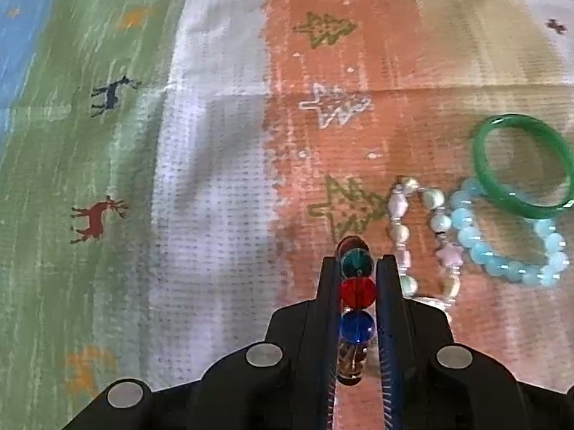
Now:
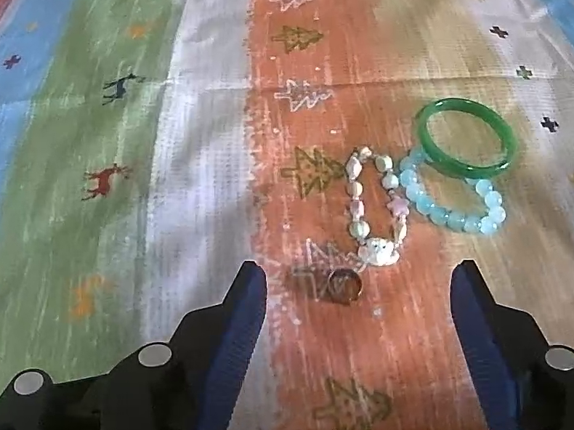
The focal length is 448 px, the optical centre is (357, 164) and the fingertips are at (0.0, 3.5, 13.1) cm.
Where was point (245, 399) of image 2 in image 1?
out of view
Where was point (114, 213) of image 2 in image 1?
[109, 265]
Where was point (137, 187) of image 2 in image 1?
[135, 231]
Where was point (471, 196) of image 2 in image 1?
[530, 240]
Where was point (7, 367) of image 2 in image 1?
out of view
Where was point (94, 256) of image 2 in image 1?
[90, 319]
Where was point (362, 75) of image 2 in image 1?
[404, 80]
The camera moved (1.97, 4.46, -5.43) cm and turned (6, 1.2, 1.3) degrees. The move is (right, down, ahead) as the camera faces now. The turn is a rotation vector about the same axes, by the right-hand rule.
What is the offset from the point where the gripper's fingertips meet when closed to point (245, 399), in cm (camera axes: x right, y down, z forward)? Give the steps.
In image 1: out of view, so can't triangulate
Estimated depth: about 19.7 cm
Right of the camera: about -5.6 cm
Down from the camera: about 11.8 cm
Offset = (right, down, depth) - fingertips = (-5.6, 11.8, 19.7) - (0.0, 3.5, 13.1) = (-5.6, 8.3, 6.6) cm
Is that point where the fingertips would close? no
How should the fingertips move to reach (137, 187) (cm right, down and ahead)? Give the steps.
In image 1: (135, 231)
Lens distortion: noticeable, but triangulation still works here
With the camera's turn undone = (135, 231) rotated by (-6, -1.2, -1.3) degrees = (120, 286)
Disparity in y = 286 - 187 = 99 px
Pixels from centre = 286 - 164 = 122 px
Depth = (focal length * move down - pixels from centre * move ahead) / disparity = (448 * 4.46 - 122 * (-5.43)) / 99 = (1998.08 - (-662.46)) / 99 = 2660.54 / 99 = 26.9 cm
Right of the camera: about -14.5 cm
Down from the camera: about 1.5 cm
Offset = (right, down, depth) - fingertips = (-14.5, 1.5, 26.9) - (0.0, 3.5, 13.1) = (-14.5, -2.0, 13.8) cm
Is that point where the fingertips would close? no
